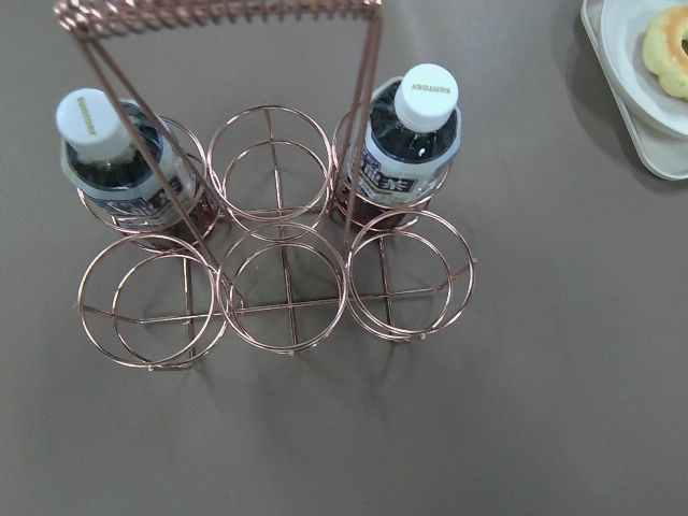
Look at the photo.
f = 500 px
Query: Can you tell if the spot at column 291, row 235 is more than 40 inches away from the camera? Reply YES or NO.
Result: NO
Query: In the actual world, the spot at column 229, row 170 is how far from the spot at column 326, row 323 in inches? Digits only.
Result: 6.4
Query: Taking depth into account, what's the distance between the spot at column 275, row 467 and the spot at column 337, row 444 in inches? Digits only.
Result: 2.1
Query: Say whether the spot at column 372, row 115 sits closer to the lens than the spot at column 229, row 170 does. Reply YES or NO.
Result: YES
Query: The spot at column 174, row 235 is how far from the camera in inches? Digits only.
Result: 14.4
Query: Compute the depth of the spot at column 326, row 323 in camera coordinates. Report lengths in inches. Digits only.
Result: 17.3
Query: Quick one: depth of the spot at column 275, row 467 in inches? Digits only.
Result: 16.2
